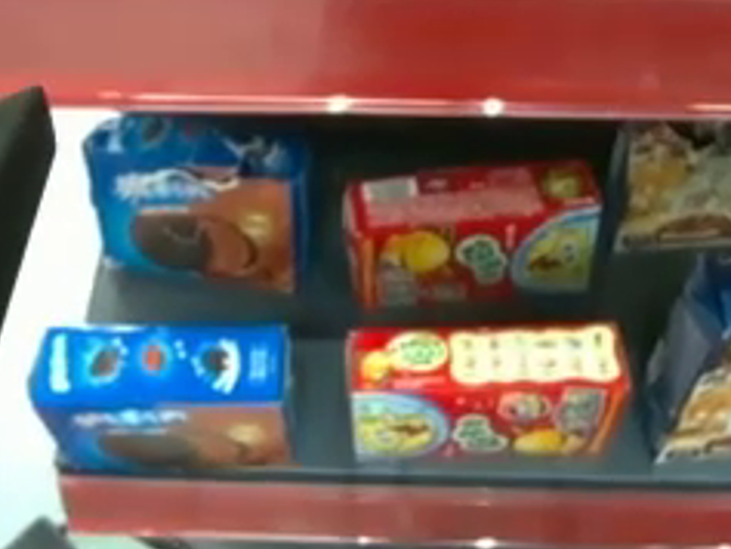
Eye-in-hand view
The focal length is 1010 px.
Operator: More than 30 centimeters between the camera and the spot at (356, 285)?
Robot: Yes.
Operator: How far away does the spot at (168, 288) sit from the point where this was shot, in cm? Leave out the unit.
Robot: 64.1
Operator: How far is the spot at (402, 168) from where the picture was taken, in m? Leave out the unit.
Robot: 0.612
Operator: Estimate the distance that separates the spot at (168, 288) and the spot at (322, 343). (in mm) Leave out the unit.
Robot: 106
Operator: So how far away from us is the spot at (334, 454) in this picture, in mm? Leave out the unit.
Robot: 583
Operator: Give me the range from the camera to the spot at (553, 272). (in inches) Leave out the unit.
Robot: 24.5
